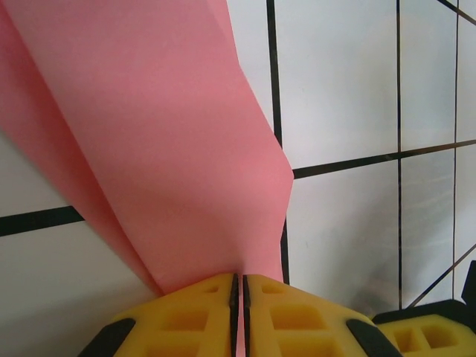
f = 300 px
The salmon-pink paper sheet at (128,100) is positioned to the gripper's left.
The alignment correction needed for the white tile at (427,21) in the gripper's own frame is 11.9 cm right and 8.0 cm up.
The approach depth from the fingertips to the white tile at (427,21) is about 14.3 cm.
